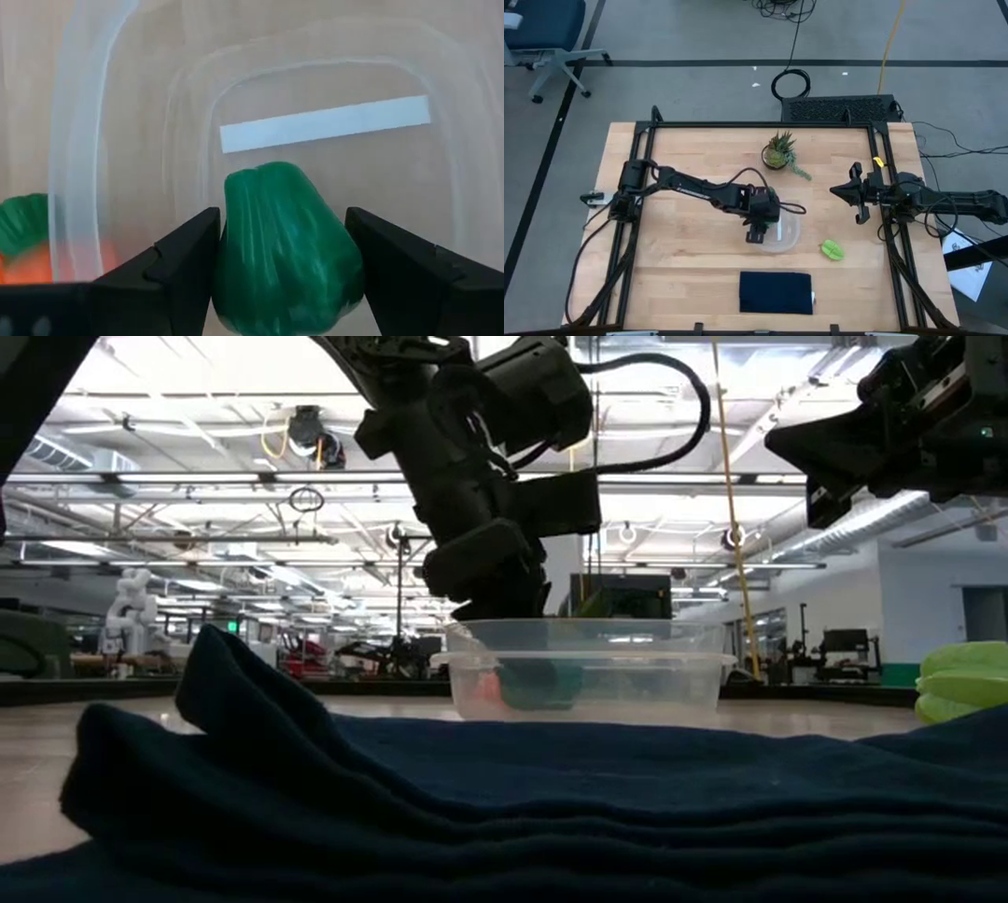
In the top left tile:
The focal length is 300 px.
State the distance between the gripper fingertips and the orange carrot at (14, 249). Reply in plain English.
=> The separation between the fingertips and the orange carrot at (14, 249) measures 9.8cm.
